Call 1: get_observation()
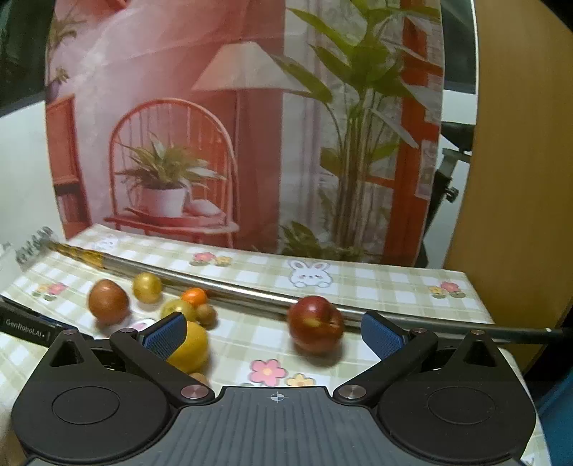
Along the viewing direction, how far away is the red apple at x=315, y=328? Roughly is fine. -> 27 cm
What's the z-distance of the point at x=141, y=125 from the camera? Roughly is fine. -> 60 cm
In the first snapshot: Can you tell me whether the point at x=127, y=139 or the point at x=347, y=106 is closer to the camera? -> The point at x=347, y=106
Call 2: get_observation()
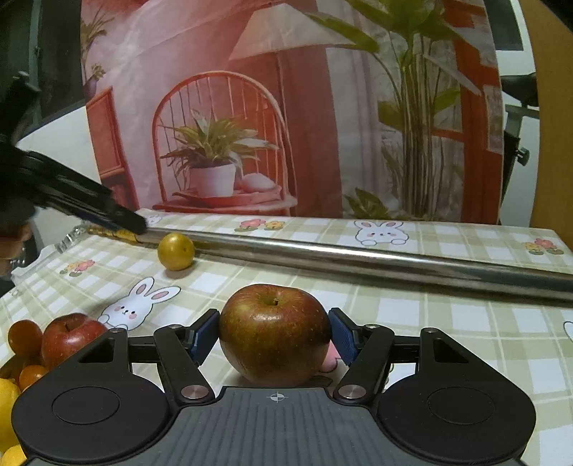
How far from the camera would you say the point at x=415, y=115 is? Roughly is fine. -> 44 cm
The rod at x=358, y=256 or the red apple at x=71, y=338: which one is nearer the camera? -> The red apple
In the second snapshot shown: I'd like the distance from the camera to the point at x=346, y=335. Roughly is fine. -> 10 cm
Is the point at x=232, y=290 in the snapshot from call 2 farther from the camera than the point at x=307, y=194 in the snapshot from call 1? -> No
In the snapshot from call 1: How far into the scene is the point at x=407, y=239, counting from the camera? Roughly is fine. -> 64 cm
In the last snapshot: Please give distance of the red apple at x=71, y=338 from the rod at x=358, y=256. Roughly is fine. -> 24 cm
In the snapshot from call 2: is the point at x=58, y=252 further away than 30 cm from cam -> Yes
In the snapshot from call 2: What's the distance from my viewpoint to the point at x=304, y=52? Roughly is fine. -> 45 cm
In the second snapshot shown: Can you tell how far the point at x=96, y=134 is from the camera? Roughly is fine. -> 73 cm
